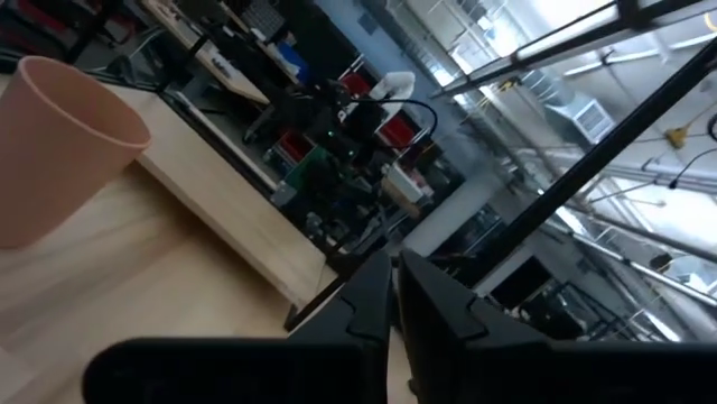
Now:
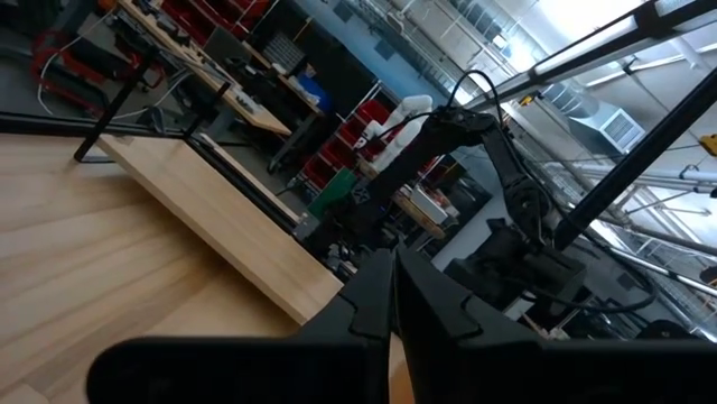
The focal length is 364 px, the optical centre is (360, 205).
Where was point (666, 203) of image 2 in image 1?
[626, 194]
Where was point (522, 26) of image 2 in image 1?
[508, 8]
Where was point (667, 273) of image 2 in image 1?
[621, 259]
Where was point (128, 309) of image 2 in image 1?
[98, 262]
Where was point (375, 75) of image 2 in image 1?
[358, 49]
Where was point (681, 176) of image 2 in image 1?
[643, 169]
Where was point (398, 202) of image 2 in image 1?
[375, 180]
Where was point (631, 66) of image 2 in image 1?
[607, 58]
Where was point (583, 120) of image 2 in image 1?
[558, 108]
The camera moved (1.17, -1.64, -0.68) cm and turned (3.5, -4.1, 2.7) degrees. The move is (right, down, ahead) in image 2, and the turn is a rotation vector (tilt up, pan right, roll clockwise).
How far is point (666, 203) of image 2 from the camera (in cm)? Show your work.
Match in image 1: (626, 194)
Lens distortion: small
Without the rotation = (626, 194) rotated by (-3.5, 4.1, -2.7) degrees = (668, 202)
Parallax in x = 668 − 666 = 2 px, too small to triangulate
Estimated depth ≈ 373.5 cm
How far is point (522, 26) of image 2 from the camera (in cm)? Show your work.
Match in image 1: (508, 8)
Lens distortion: small
Without the rotation = (508, 8) rotated by (-3.5, 4.1, -2.7) degrees = (525, 23)
Parallax in x = 525 − 522 = 3 px, too small to triangulate
Estimated depth ≈ 342.6 cm
